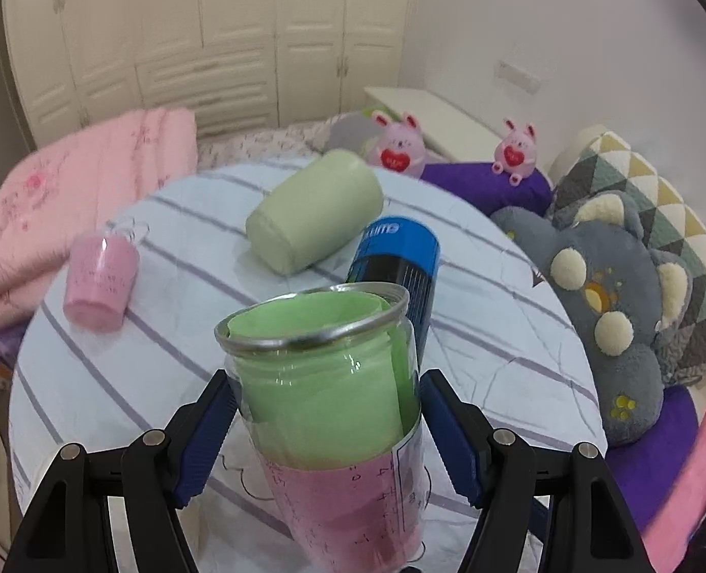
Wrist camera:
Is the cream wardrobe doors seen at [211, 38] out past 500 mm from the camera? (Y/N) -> Y
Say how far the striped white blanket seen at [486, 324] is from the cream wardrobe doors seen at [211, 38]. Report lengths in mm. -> ~1835 mm
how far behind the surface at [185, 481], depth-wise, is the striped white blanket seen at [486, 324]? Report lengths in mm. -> ~190 mm
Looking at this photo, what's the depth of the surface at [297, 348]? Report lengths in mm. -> ~78 mm
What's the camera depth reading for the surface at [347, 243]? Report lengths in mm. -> ~293 mm
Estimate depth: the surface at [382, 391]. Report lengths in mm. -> ~85 mm
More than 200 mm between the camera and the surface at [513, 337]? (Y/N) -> Y
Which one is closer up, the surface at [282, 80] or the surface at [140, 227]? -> the surface at [140, 227]
